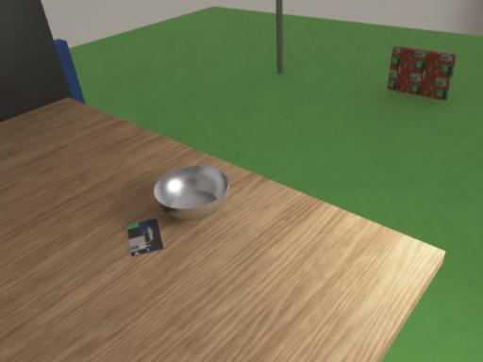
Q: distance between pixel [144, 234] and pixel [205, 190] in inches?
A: 5.9 inches
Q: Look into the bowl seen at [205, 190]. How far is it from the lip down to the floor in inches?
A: 1.7 inches
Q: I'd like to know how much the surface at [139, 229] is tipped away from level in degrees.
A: 0°
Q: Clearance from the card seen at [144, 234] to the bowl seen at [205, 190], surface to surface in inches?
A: 0.9 inches
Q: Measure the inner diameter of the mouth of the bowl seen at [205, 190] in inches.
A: 5.3 inches
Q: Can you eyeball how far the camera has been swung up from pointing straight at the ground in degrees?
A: 56°
